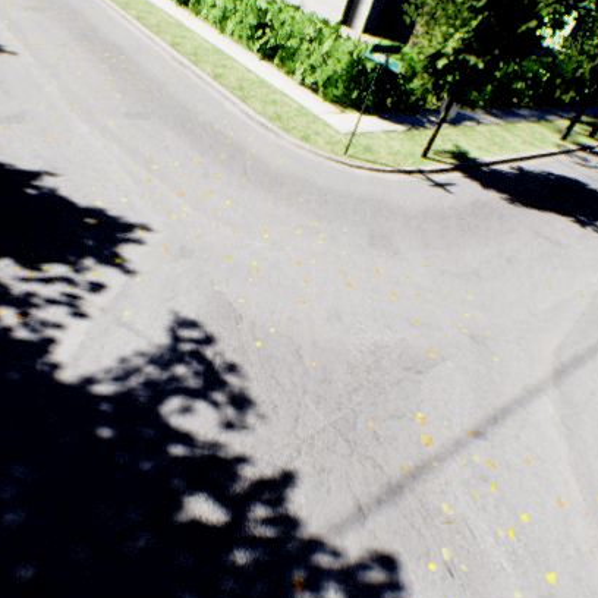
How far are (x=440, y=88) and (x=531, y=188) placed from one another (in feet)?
15.7

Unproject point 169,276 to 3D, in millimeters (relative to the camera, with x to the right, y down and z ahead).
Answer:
(-1903, -331, 6581)

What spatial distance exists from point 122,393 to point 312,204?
5.78 metres

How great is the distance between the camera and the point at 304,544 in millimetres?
4474

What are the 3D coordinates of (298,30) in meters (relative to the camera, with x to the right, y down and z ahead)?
(-0.10, -8.26, 14.38)

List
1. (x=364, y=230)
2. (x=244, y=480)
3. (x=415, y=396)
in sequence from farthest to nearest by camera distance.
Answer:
(x=364, y=230) → (x=415, y=396) → (x=244, y=480)

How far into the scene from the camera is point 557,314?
901 cm

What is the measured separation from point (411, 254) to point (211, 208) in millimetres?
3785

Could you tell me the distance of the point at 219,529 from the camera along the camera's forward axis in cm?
429

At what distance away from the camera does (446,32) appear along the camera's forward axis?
1077 cm

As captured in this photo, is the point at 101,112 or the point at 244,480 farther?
the point at 101,112

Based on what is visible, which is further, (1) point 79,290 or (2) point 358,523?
(1) point 79,290

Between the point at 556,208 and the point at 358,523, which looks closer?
the point at 358,523

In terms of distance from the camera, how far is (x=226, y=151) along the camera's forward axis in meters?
10.1

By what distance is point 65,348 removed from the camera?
512cm

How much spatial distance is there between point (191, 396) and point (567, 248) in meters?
9.61

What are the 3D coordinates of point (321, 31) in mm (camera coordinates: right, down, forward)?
(612, -8283, 14596)

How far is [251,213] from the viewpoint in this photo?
851cm

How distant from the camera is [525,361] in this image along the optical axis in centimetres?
768

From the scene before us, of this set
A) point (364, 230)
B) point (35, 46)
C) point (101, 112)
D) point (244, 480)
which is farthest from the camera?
point (35, 46)

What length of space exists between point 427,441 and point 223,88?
10.9 metres

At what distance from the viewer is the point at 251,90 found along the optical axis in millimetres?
13304

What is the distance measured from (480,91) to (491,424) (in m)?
8.12
